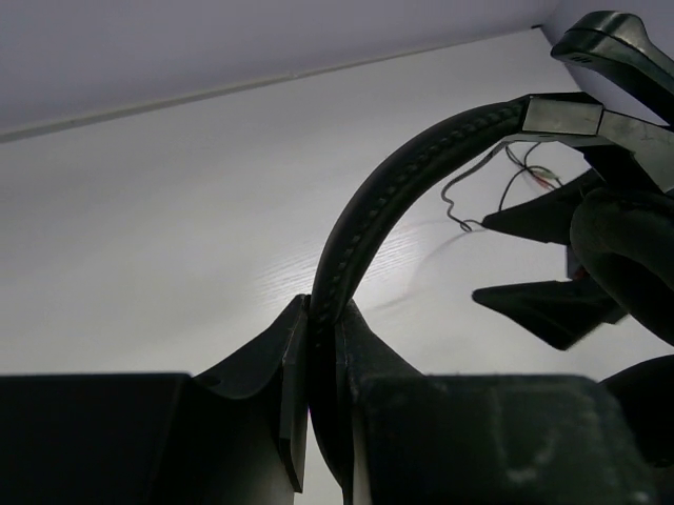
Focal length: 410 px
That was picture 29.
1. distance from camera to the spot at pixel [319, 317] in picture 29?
0.122 m
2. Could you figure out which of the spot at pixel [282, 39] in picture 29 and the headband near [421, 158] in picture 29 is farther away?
The spot at pixel [282, 39] in picture 29
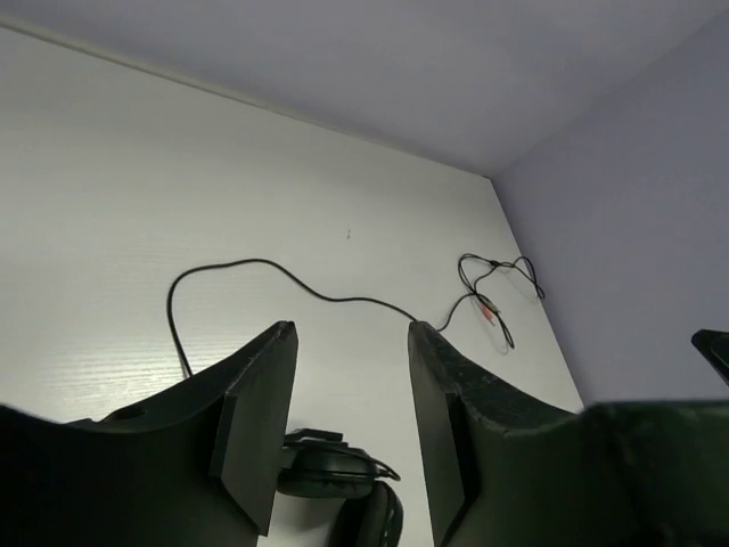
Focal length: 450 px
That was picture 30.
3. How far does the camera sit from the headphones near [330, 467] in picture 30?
0.369 m
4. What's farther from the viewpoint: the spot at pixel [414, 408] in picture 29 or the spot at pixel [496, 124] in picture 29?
The spot at pixel [496, 124] in picture 29
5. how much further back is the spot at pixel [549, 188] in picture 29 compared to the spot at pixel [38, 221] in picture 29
0.171 m
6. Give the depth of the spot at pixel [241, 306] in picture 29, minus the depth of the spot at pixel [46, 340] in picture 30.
0.206 m
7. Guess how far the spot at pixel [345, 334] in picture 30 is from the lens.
0.526 m
